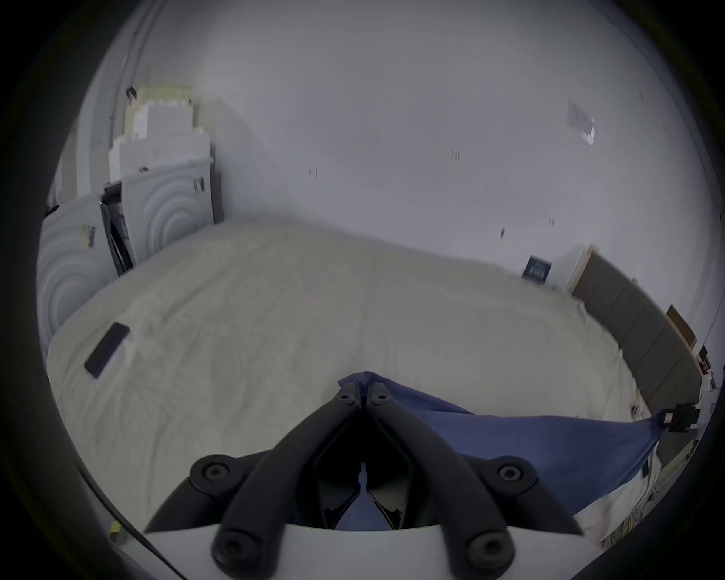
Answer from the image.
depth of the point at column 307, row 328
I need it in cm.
~43.6 cm
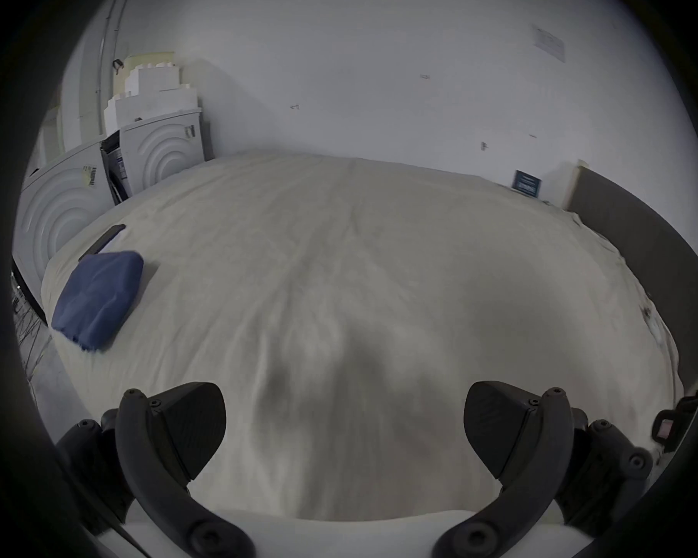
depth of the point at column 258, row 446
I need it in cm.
~12.5 cm
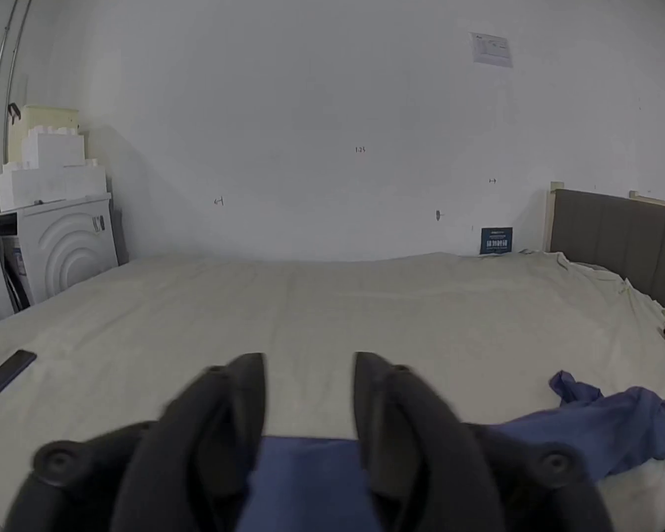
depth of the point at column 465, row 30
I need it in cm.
~88.7 cm
